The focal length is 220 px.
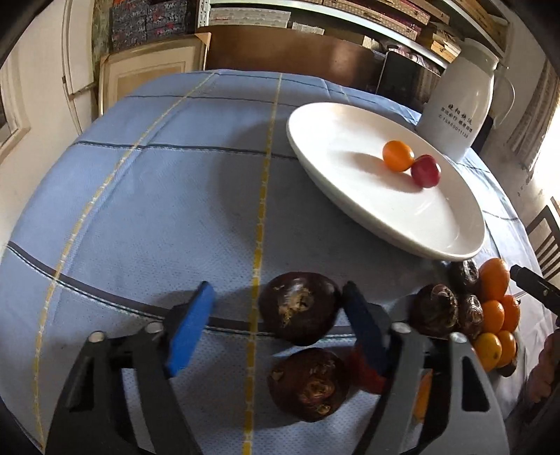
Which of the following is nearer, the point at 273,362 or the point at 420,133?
the point at 273,362

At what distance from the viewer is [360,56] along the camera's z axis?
760 mm

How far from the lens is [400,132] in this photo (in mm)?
270

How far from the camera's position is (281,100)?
1.061 feet

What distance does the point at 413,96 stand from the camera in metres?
0.828

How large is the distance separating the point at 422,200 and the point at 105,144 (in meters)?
0.392

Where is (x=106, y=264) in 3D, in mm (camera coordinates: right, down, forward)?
(-120, 24, 116)

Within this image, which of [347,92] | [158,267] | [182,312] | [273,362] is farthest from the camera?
[347,92]

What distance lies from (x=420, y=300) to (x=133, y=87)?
131.3 centimetres

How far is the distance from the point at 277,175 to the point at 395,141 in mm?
148

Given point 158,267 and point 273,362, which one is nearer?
point 273,362

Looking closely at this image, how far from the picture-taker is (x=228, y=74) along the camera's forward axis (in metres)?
0.396

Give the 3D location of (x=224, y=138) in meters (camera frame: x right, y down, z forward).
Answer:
(-0.058, -0.103, 0.221)

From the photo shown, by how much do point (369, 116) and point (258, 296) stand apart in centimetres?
29.8

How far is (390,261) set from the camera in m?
0.155

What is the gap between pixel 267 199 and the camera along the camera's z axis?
0.571 ft

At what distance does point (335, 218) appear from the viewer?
0.568 ft

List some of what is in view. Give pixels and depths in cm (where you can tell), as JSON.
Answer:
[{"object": "round desk", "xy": [147, 217], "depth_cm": 14.5}, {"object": "dark water chestnut", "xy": [299, 308]}]
